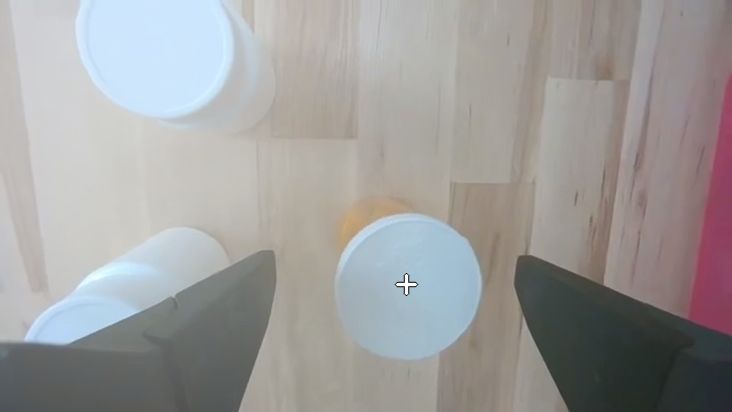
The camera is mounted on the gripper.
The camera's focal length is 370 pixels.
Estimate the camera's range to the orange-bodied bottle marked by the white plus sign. About 11.0 centimeters.
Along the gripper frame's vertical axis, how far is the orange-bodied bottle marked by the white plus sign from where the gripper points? 0.3 centimeters down.
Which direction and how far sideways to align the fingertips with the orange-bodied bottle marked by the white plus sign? 0.1 centimeters right.
